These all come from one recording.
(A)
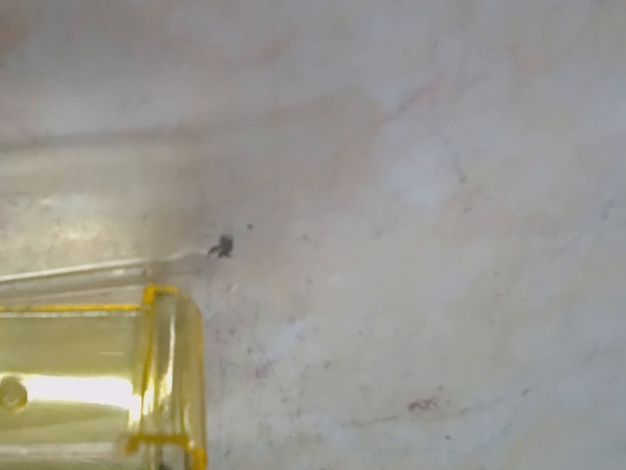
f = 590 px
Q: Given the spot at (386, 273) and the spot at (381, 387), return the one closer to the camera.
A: The spot at (386, 273).
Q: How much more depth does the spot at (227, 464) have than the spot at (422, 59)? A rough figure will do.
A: ~53 mm.
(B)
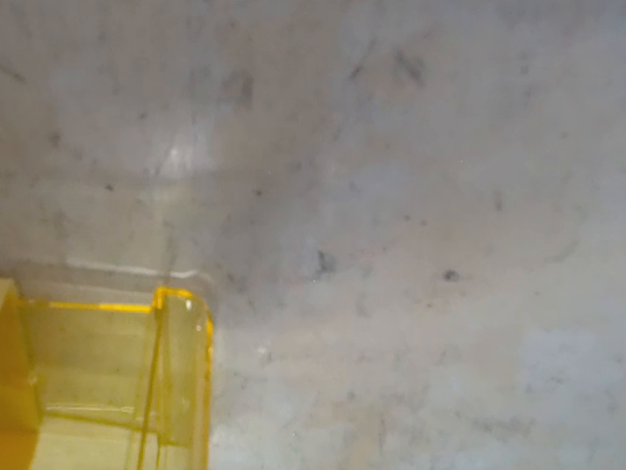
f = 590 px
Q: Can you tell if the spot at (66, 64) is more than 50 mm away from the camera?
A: Yes.
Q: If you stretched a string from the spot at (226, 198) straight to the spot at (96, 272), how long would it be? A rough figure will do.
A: ~28 mm.
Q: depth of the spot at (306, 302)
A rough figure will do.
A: ~105 mm.
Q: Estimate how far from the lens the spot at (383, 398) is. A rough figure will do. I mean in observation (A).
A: ~147 mm.
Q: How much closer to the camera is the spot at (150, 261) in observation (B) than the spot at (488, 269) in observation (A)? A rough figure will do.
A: 32 mm.
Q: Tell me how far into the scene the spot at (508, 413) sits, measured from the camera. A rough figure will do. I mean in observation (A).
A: ~162 mm.
